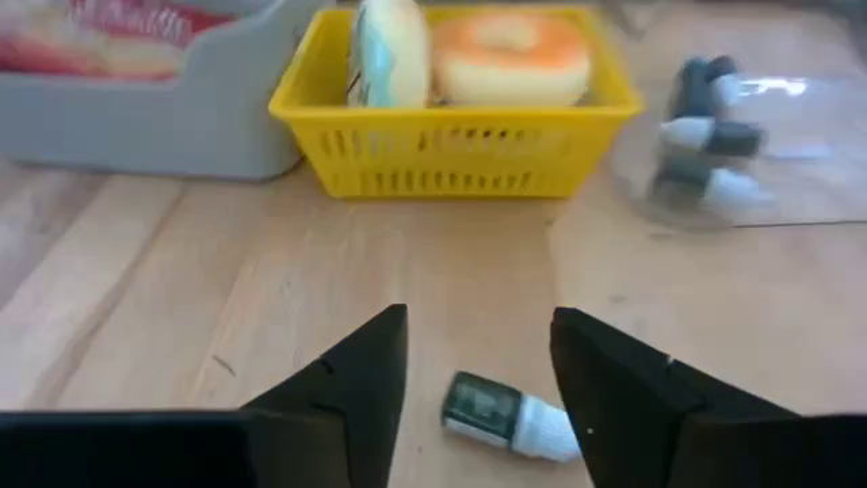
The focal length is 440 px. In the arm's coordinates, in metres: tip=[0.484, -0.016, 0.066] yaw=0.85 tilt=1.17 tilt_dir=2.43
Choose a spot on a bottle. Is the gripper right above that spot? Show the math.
Bottle: pixel (511, 412)
Going straight down, the gripper lands at: (472, 402)
Gap right in the image: about 0.011 m
Gap up in the image: about -0.004 m
Image right, in the arm's axes = (cos(yaw), sin(yaw)) = (cos(0.85), sin(0.85)) = (0.660, 0.751)
Image up, in the arm's axes = (-sin(yaw), cos(yaw)) = (-0.751, 0.660)
Move = gap right * image right + gap up * image up = 0.011 * (0.660, 0.751) + (-0.004) * (-0.751, 0.660) = (0.010, 0.006) m
Goal = tip + move = (0.484, -0.016) + (0.010, 0.006) = (0.494, -0.010) m
Length of the move = sqrt(0.010^2 + 0.006^2) = 0.012 m
Lined up (within 0.02 m)? 0.012 < 0.02, so yes
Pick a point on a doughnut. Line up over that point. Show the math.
Doughnut: pixel (512, 54)
Going straight down, the gripper lands at: (472, 402)
Gap right in the image: about 0.024 m
Gap up in the image: about 0.137 m
Image right, in the arm's axes = (cos(yaw), sin(yaw)) = (cos(0.85), sin(0.85)) = (0.660, 0.751)
Image up, in the arm's axes = (-sin(yaw), cos(yaw)) = (-0.751, 0.660)
Move = gap right * image right + gap up * image up = 0.024 * (0.660, 0.751) + 0.137 * (-0.751, 0.660) = (-0.087, 0.108) m
Goal = tip + move = (0.484, -0.016) + (-0.087, 0.108) = (0.397, 0.092) m
Length of the move = sqrt((-0.087)^2 + 0.108^2) = 0.139 m
Lined up to begin with (within 0.02 m)? 0.139 >= 0.02, so no
